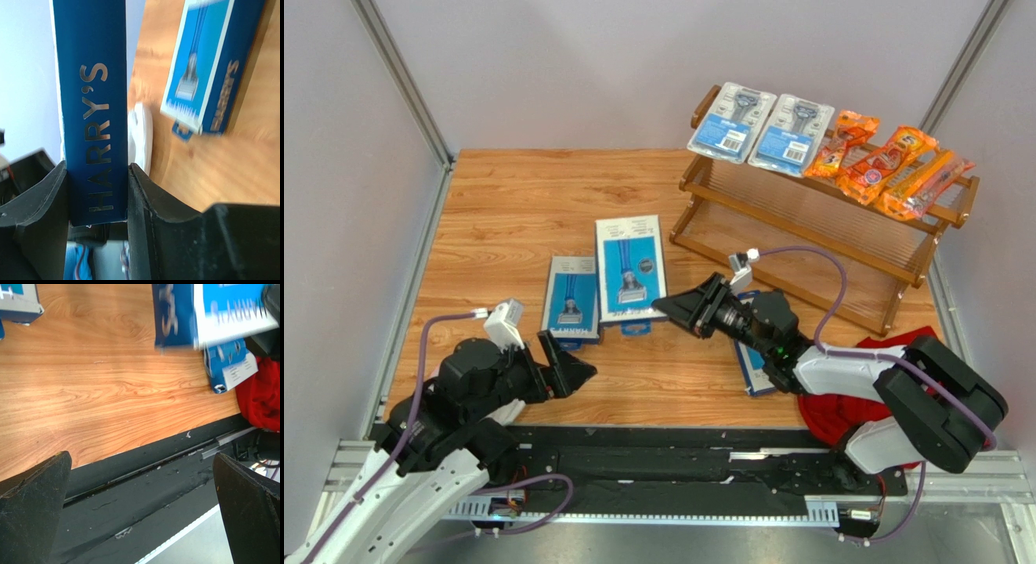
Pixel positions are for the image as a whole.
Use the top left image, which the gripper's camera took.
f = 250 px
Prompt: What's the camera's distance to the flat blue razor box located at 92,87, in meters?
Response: About 0.115 meters from the camera.

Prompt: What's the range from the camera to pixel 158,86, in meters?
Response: Estimated at 0.511 meters.

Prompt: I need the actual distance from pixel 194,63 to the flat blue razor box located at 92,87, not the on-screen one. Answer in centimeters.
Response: Just about 24.8 centimeters.

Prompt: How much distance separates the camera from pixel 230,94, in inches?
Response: 11.7 inches, roughly.

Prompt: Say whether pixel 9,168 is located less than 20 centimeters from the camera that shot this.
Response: nope

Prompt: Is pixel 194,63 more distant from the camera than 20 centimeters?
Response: yep

